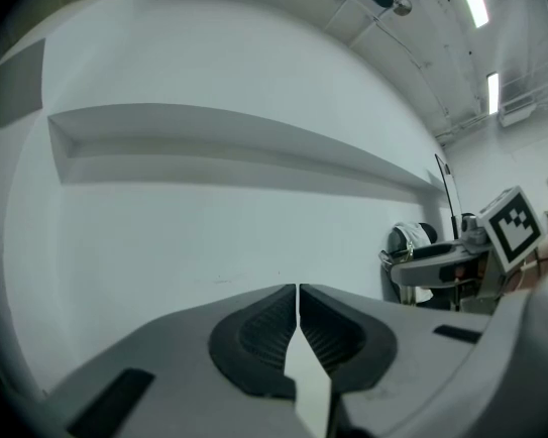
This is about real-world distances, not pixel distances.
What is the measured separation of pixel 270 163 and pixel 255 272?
1.283ft

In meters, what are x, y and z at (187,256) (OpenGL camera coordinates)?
(-0.248, -0.109, -0.410)

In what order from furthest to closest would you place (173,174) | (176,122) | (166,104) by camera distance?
(173,174)
(176,122)
(166,104)

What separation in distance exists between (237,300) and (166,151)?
54.7cm

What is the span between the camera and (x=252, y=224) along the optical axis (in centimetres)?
49.4

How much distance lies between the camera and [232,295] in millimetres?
432

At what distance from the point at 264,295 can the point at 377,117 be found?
107.4 centimetres

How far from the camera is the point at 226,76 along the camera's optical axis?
35.2 cm

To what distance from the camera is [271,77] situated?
1.361 ft

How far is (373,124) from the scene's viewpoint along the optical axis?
0.624 m

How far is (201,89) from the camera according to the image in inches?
12.63

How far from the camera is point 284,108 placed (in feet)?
1.341

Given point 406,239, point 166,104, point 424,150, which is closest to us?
point 166,104

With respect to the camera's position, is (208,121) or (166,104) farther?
(208,121)

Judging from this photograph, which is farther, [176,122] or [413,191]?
[413,191]

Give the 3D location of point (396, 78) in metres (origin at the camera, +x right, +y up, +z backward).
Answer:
(1.541, 1.832, -1.111)

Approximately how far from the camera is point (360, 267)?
628 millimetres

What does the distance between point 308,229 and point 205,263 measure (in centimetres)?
36.7

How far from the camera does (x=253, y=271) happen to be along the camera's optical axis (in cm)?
46.8

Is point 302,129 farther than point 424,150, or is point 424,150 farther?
point 424,150

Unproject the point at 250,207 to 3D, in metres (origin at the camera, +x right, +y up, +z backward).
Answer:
(-0.077, 0.038, -0.502)

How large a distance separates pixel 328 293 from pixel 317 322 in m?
0.020

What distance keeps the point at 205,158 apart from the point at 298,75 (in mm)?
506
